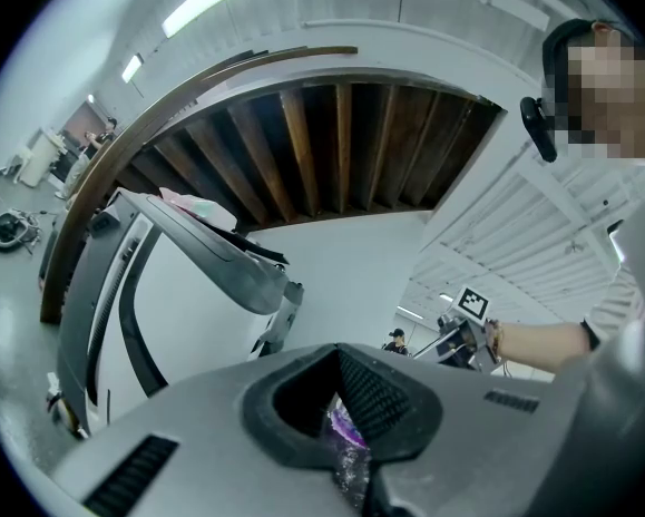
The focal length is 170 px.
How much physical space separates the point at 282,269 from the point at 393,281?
1278 millimetres

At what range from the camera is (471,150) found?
0.90 meters

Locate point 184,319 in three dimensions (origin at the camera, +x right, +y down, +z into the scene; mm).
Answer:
(-281, 121, 278)

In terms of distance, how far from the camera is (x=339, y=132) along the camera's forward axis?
84.9 centimetres

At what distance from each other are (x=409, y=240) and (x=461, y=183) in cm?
74.2

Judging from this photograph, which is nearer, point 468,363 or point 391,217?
point 468,363

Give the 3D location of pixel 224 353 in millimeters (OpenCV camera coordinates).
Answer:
(-227, 216, 326)

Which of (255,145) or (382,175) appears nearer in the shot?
(255,145)

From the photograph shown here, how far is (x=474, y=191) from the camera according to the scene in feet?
3.46

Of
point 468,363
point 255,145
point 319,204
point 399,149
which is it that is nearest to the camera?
point 468,363

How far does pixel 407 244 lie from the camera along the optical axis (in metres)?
1.60

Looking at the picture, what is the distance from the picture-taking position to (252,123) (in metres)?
0.79

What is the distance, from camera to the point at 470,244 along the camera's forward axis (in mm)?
1843

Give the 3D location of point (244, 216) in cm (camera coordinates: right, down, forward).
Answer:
(-84.0, -44.9, 170.7)

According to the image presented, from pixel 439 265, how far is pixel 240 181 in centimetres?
326.3

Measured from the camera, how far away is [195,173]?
102.9 cm

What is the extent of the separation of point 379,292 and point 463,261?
6.089 feet

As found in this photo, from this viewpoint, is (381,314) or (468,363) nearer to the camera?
(468,363)

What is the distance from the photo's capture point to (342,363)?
95 millimetres

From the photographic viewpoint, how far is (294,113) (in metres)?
0.75

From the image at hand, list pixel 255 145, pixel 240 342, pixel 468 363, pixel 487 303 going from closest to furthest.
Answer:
1. pixel 468 363
2. pixel 487 303
3. pixel 240 342
4. pixel 255 145

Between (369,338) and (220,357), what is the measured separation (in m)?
1.36

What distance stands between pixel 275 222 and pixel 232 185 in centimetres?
64.2
